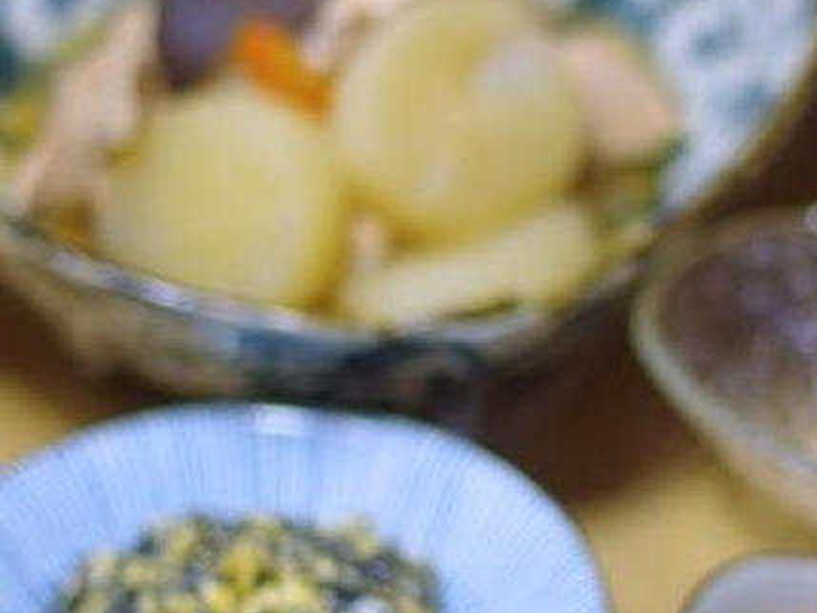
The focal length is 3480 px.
the simmered potato @ (458, 118) depth value = 0.90 m
the chicken piece @ (90, 115) depth value = 0.91 m
point (277, 250) depth value = 0.89 m
point (229, 105) depth value = 0.91 m
point (248, 231) depth value = 0.89 m
